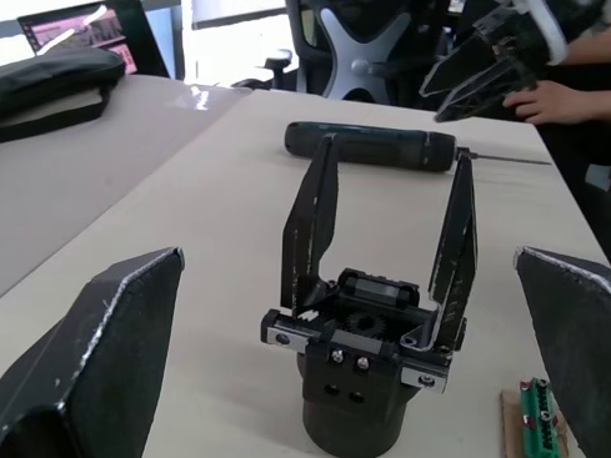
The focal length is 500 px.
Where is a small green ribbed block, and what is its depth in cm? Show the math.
Location: (541, 443)
Endpoints: (523, 431), (554, 427)
Span in the image = sqrt((554 - 523)**2 + (431 - 427)**2) = 31 px
True span ~ 1.4 cm
Depth = focal length * true span / span in the image = 500 * 1.4 / 31 = 22.6 cm
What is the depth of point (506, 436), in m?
0.233
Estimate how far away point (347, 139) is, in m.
0.507
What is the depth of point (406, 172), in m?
0.499
